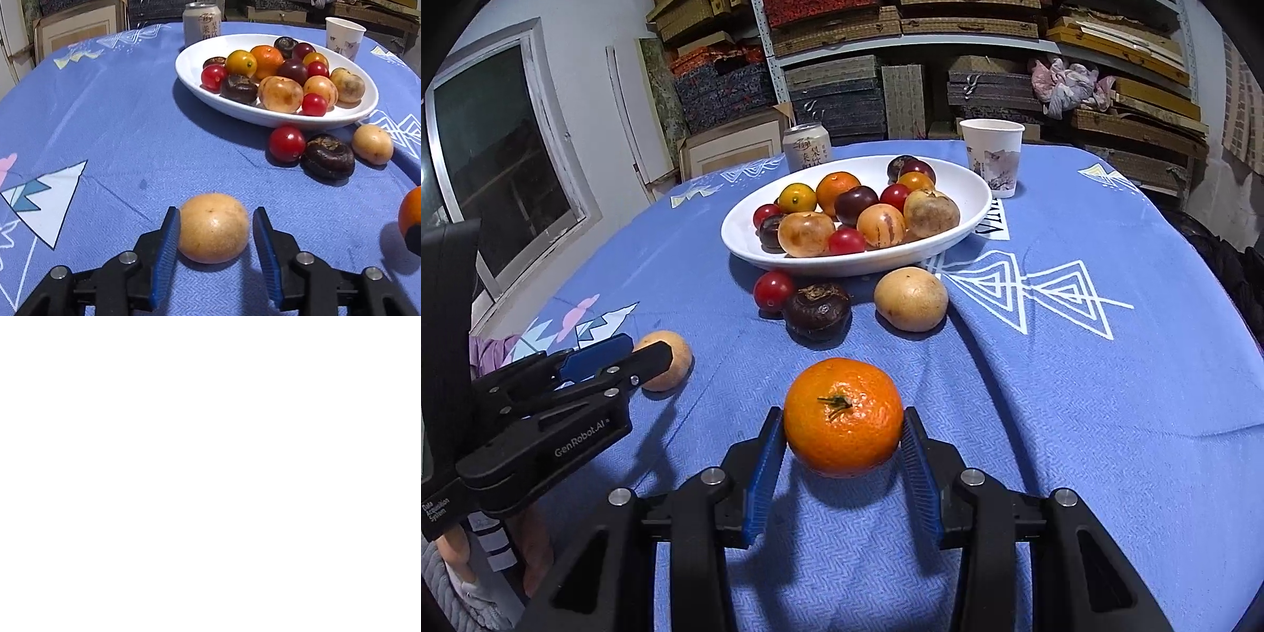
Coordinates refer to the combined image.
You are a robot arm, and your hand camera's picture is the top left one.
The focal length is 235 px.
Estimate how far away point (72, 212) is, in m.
0.158
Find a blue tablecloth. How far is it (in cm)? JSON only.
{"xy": [96, 118], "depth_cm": 24.6}
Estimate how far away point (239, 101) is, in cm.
22.8
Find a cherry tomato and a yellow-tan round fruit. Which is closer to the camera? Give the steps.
Cherry tomato: pixel (287, 143), depth ≈ 17.7 cm
Yellow-tan round fruit: pixel (212, 227), depth ≈ 11.8 cm
Depths: 11.8 < 17.7
Answer: yellow-tan round fruit
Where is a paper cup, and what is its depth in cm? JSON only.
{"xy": [344, 35], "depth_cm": 29.8}
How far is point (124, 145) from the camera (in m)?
0.212
